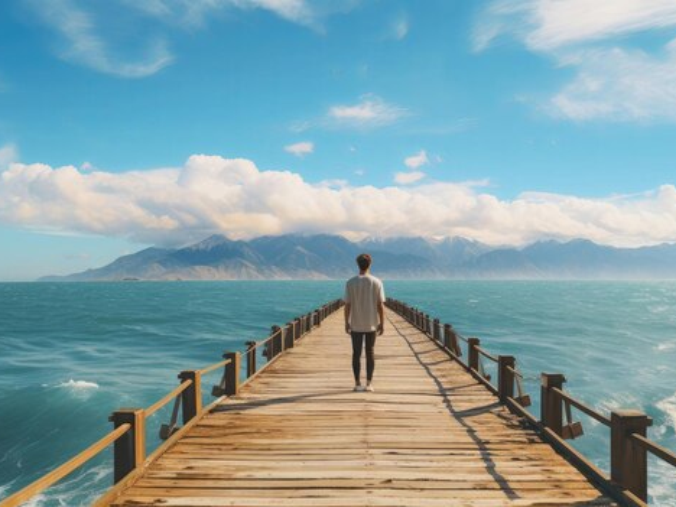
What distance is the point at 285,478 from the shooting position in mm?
5673

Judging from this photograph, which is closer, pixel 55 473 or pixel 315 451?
pixel 55 473

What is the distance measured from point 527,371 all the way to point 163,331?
3904cm

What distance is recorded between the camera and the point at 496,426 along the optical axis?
7.76m

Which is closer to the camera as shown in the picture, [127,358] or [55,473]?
[55,473]

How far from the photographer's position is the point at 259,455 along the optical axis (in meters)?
6.48

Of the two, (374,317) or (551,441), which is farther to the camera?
(374,317)

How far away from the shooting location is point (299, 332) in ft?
65.5

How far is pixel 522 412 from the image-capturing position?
822cm

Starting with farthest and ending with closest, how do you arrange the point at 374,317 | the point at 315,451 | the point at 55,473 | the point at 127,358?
1. the point at 127,358
2. the point at 374,317
3. the point at 315,451
4. the point at 55,473

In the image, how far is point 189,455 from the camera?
650 cm

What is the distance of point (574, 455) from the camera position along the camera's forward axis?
611 cm

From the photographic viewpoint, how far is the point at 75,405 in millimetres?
24364

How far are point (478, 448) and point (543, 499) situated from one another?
5.31ft

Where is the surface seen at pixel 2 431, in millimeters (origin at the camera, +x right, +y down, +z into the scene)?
(-13213, 7032, 21495)

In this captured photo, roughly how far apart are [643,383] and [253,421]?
93.9 ft

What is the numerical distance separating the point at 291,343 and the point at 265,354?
6.69 ft

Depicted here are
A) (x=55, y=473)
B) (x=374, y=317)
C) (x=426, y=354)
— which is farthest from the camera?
(x=426, y=354)

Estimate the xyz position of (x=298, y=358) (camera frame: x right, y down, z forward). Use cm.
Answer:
(-111, 300, 1502)

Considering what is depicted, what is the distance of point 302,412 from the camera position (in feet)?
28.5

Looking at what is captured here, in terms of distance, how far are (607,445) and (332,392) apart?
14.4 meters

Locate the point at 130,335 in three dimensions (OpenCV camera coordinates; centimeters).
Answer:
(-2040, 819, 5321)

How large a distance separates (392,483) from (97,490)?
524 inches
